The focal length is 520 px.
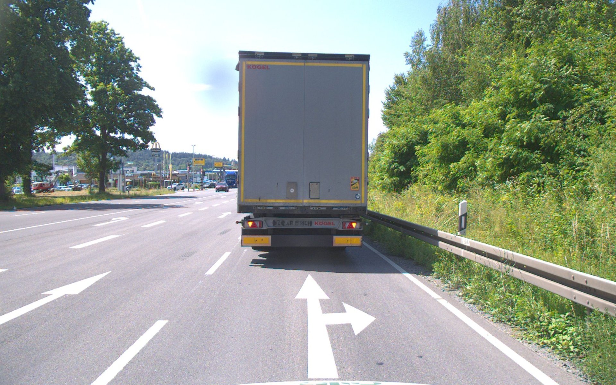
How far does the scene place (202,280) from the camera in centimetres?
843

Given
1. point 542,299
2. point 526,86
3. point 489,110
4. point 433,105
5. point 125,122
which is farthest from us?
point 125,122

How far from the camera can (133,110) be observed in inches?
2155

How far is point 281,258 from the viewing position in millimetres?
11080

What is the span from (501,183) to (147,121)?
143 feet

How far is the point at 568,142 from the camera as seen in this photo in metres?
15.0

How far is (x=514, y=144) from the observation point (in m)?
16.8

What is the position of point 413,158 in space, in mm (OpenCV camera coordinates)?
(5917, -1720, 30690)

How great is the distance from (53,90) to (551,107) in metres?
30.3

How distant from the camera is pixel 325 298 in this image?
731cm

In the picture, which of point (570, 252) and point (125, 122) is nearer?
point (570, 252)

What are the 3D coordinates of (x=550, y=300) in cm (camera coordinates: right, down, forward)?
(272, 121, 595)

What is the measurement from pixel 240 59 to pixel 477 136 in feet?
48.6

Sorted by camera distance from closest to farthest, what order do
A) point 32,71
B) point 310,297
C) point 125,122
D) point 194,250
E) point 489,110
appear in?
point 310,297 → point 194,250 → point 489,110 → point 32,71 → point 125,122

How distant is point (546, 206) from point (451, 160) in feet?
38.0

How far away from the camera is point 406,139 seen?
3078cm

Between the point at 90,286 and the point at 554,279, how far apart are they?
6431 mm

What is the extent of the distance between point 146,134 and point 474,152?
44.8m

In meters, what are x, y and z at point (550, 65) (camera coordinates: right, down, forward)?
(7.35, -3.65, 16.04)

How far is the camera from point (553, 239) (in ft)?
36.5

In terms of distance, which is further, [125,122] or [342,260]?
[125,122]

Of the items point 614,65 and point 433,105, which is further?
point 433,105

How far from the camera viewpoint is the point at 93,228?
1710 centimetres
